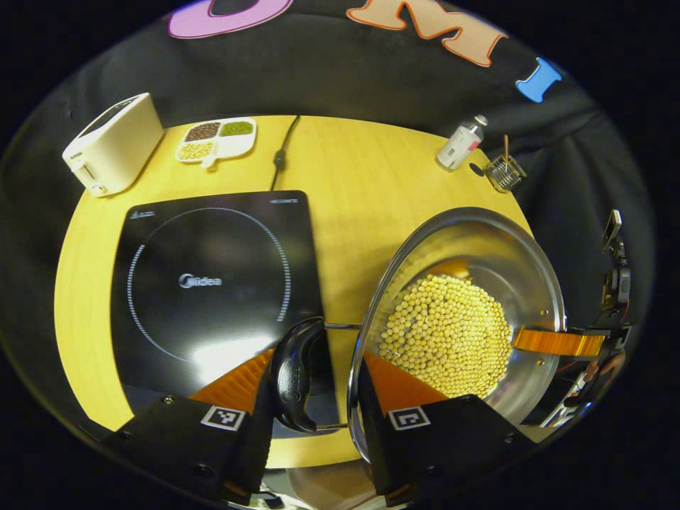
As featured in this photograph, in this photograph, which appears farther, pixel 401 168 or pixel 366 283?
pixel 401 168

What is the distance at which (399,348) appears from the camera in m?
0.19

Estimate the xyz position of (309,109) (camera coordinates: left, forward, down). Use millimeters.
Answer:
(60, 414, -380)

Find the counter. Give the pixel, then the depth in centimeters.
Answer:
[361, 178], 38.4 centimeters

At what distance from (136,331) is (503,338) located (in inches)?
17.40

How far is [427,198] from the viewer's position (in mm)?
406

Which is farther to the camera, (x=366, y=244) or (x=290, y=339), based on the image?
(x=366, y=244)

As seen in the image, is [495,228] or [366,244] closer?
[495,228]

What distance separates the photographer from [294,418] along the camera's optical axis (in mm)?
88

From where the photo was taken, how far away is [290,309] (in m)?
0.23

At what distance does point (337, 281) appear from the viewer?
297 millimetres

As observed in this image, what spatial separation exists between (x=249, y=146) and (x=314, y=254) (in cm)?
27.8

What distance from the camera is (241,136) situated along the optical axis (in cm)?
35.2

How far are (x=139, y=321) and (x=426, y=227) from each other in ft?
0.99

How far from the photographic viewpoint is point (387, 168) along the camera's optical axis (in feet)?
1.36

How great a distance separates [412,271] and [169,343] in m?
0.26

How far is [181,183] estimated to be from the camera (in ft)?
0.98

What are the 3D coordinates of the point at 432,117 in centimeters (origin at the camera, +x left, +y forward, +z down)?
(-25.5, 45.7, -41.3)
